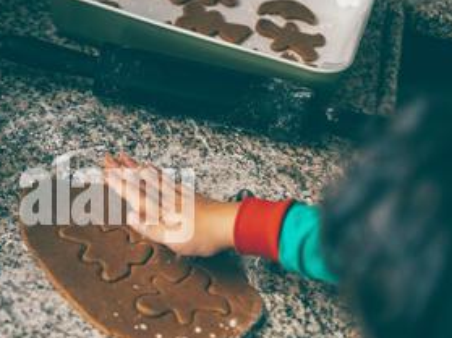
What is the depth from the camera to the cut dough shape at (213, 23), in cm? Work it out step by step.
Opposite edges: (182, 13), (250, 35)
True size parallel to the image plane ~ 8.3 cm
Size in pixels = sqrt((250 - 182)**2 + (35 - 13)**2) = 71 px
Focal length ~ 870 px
Depth = focal length * true size / size in pixels = 870 * 8.3 / 71 = 101.7 cm
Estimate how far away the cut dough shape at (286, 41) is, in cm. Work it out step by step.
Opposite edges: (255, 27), (318, 54)
True size parallel to the image plane ~ 8.0 cm
Size in pixels = sqrt((318 - 255)**2 + (54 - 27)**2) = 69 px
Depth = focal length * true size / size in pixels = 870 * 8.0 / 69 = 100.9 cm
